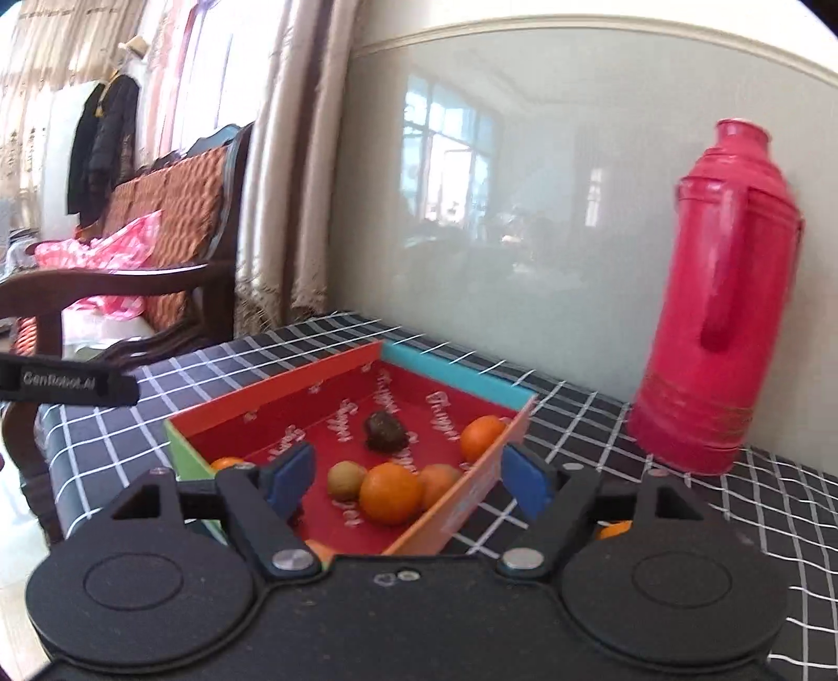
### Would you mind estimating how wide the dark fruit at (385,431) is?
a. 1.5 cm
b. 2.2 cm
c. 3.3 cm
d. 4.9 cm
c

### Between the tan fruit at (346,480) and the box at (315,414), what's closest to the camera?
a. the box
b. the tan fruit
b

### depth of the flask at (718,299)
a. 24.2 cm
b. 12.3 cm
a

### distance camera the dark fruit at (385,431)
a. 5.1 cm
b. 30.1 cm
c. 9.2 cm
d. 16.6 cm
b

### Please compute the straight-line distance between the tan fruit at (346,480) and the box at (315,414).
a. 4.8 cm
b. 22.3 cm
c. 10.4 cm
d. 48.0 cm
c

